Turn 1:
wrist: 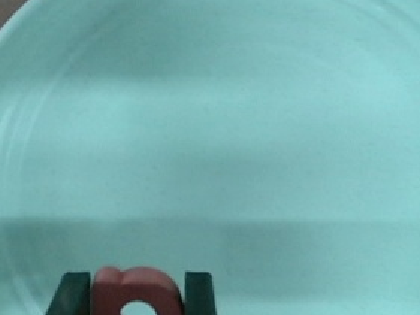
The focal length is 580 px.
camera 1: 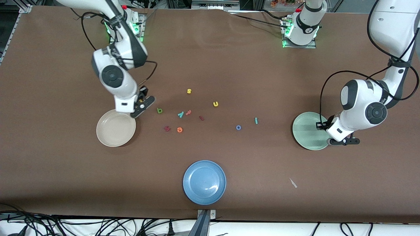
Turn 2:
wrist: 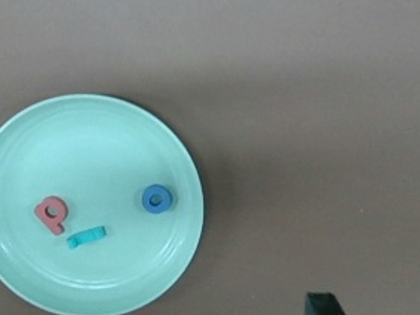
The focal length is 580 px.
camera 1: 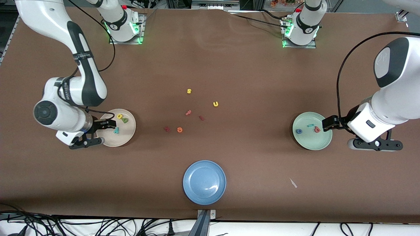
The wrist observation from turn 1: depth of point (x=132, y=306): 16.1 cm
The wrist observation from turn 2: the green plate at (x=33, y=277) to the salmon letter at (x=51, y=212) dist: 6.0 cm
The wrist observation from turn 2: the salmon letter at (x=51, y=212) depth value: 51.1 cm
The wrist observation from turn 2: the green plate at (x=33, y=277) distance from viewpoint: 51.9 cm
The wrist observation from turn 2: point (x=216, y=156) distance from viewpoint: 51.2 cm
